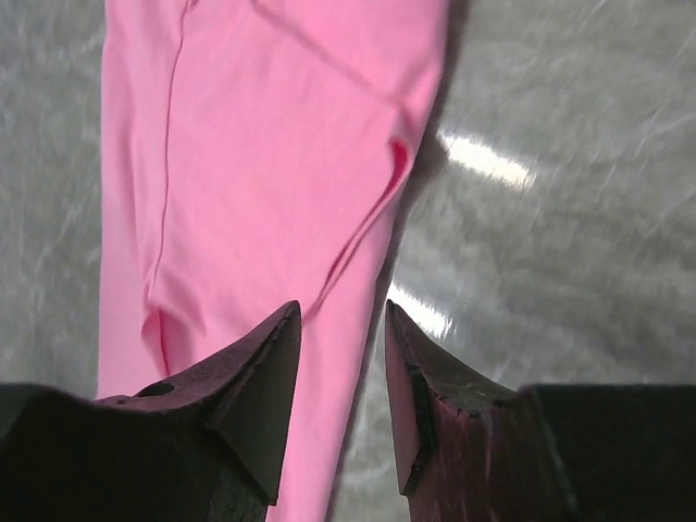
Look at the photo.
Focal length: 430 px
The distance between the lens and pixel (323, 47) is 21.2 cm.
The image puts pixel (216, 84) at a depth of 25.4 cm.
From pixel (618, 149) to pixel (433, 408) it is 15.0 cm.
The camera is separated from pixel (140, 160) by 30.0 cm.
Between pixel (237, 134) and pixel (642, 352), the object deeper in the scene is pixel (237, 134).
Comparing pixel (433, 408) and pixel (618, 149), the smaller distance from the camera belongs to pixel (433, 408).
